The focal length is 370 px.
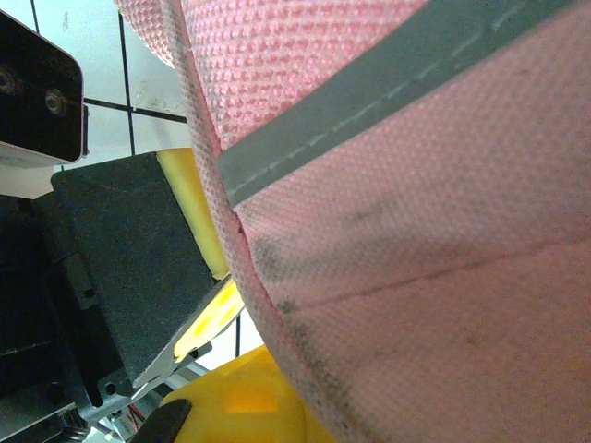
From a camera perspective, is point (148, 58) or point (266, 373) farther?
point (148, 58)

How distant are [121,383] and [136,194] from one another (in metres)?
0.050

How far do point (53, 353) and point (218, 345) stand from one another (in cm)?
19.7

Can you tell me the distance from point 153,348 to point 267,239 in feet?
0.144

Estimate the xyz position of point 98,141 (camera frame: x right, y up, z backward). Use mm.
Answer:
(-154, 65, -282)

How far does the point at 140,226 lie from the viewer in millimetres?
89

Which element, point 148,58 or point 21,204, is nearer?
point 21,204

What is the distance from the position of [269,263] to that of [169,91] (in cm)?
19.8

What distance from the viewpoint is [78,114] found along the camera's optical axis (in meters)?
0.145

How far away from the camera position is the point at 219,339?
0.282 metres

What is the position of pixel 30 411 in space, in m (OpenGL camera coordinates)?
(-0.066, -0.046, -0.090)

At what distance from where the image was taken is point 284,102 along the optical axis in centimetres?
6.0

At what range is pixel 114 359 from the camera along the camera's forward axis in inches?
4.00

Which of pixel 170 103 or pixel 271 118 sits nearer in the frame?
pixel 271 118

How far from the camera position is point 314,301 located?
2.55 inches

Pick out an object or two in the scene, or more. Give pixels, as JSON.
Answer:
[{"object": "grey reflective strip", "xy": [369, 102]}]

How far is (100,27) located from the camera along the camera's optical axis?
24.1 centimetres

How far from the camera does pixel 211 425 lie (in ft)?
0.187
